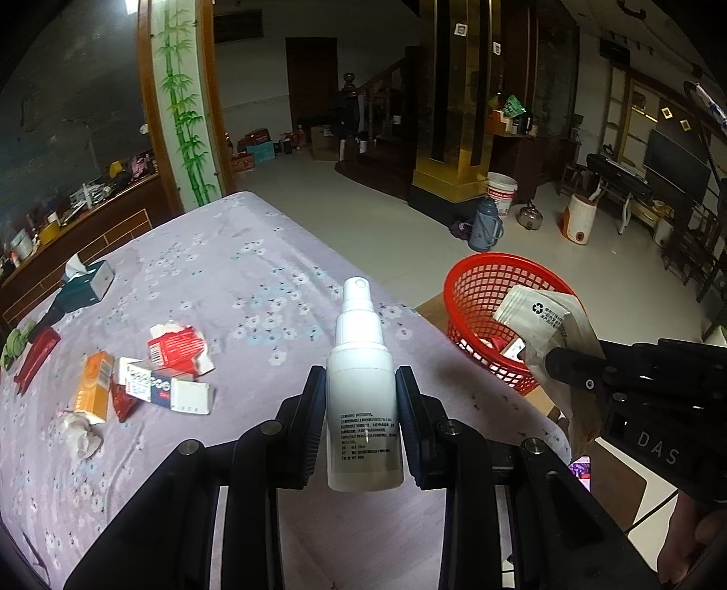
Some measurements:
Query: width of the white plastic spray bottle?
Result: The white plastic spray bottle has a width of 0.028 meters.
Query: Where along the depth axis is the white plastic spray bottle, counting from the camera?
Result: The white plastic spray bottle has a depth from the camera of 0.099 meters.
